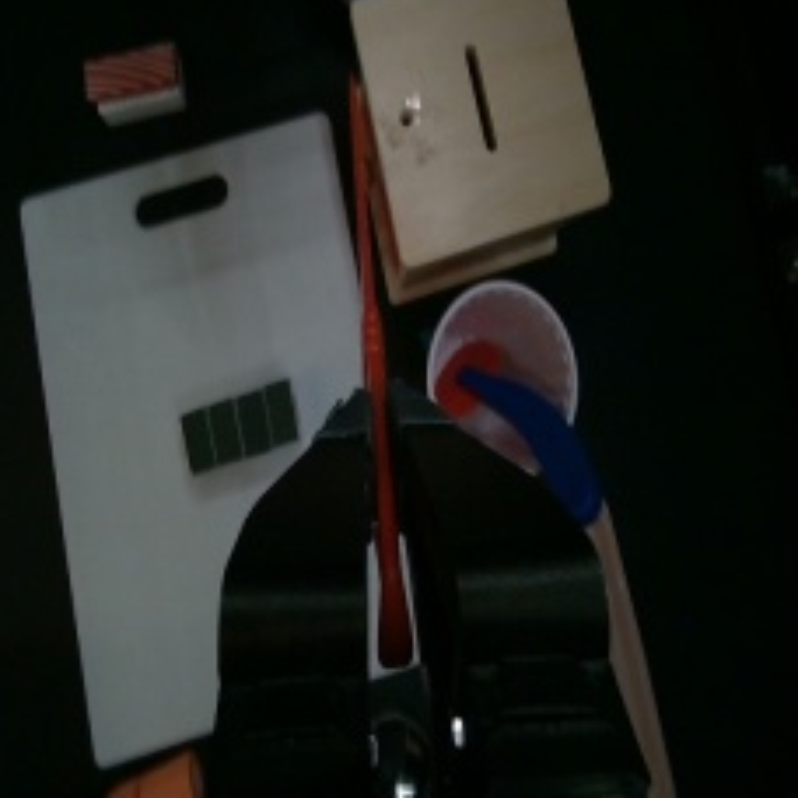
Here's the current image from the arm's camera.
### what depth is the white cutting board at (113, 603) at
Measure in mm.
Estimated at 452 millimetres.

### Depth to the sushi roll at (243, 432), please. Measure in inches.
The sushi roll at (243, 432) sits about 18.0 inches away.

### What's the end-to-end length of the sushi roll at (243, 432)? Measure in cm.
Looks like 9.4 centimetres.

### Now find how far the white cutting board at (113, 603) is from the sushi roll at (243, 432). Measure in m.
Roughly 0.151 metres.

